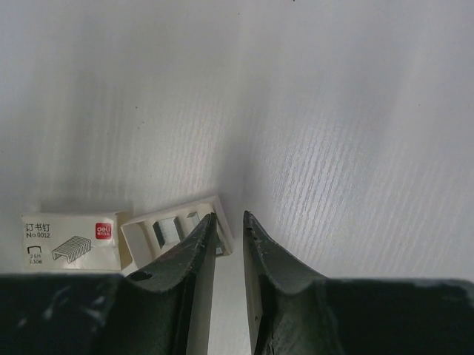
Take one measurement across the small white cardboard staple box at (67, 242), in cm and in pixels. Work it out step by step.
Actual span ≈ 5.4 cm
Edge pixels: (23, 243), (125, 242)
Span in pixels = sqrt((125 - 23)^2 + (243 - 242)^2) = 102 px
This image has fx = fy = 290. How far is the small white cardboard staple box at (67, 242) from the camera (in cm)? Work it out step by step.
Distance from the camera = focal length * actual span / span in pixels = 290 * 5.4 / 102 = 15.4 cm
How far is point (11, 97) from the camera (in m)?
0.153
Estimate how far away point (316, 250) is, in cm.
16.2
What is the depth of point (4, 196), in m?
0.164
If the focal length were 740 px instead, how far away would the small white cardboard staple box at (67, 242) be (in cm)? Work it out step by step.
Distance from the camera = focal length * actual span / span in pixels = 740 * 5.4 / 102 = 39.2 cm
